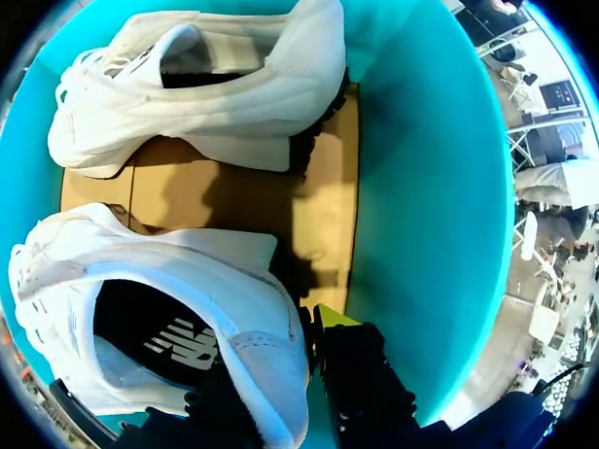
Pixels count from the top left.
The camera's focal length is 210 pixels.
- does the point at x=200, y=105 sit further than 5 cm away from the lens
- yes
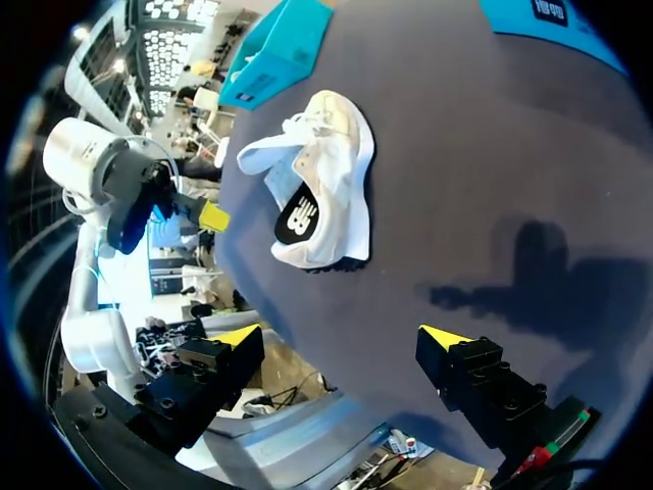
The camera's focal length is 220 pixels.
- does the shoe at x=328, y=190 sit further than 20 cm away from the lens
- yes
